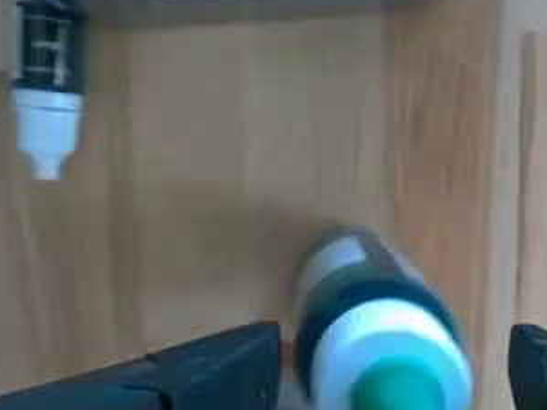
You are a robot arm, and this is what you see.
Please estimate how far the point at (308, 87) lies from the green-capped bottle near (380, 378). Reply in plain English.
The point at (308, 87) and the green-capped bottle near (380, 378) are 11.5cm apart.
What's the z-distance of the green-capped bottle near (380, 378) from the camera? Reply in plain English.
As far as I can tell, the green-capped bottle near (380, 378) is 9.0cm from the camera.
So how far is the point at (0, 392) from the point at (502, 55)? Reply in plain English.
The direct distance between the point at (0, 392) and the point at (502, 55) works out to 19.4cm.
